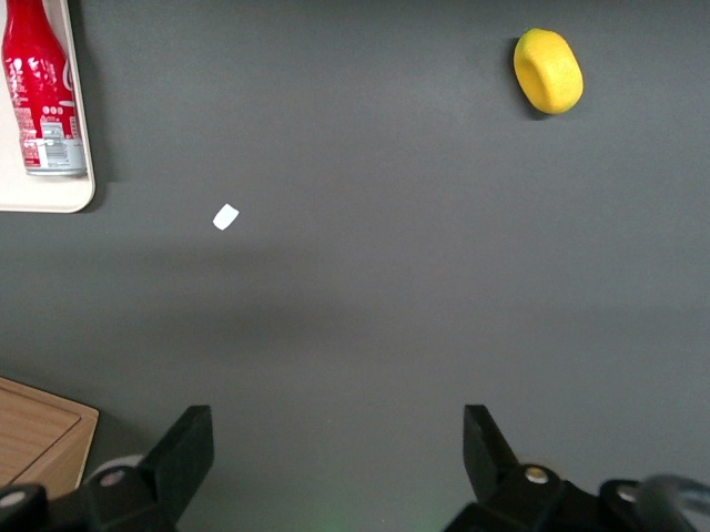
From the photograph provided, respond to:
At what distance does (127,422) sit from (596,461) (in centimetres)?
63.5

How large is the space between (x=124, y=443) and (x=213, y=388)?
0.503ft

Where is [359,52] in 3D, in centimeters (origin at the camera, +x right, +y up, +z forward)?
(0.0, 22.1, 43.8)

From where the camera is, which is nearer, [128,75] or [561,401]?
[128,75]

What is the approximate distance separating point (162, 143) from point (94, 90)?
85 millimetres

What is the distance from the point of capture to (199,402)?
1.804ft

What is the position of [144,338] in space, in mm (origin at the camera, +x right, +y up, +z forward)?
(-266, -89, 524)

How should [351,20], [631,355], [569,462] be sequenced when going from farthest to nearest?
[569,462], [631,355], [351,20]

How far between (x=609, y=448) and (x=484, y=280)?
0.308 metres

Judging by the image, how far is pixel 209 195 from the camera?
0.476 meters

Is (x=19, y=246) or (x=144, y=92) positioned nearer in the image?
(x=144, y=92)

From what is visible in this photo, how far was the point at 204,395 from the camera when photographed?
547 millimetres

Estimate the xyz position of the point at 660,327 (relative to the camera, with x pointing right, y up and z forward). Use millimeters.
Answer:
(375, -76, 528)

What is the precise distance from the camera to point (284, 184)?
47.4 cm

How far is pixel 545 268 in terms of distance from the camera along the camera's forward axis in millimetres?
505

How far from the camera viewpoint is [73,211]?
475mm

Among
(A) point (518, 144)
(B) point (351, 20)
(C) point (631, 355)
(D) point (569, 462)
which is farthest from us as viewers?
(D) point (569, 462)

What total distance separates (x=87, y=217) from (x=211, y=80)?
0.213 meters

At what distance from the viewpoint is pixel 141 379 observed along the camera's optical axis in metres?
0.540

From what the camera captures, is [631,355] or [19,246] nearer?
[19,246]

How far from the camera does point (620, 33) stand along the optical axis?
436 mm

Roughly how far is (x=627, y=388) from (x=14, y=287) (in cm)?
77.3

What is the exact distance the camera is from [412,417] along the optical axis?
0.559 meters
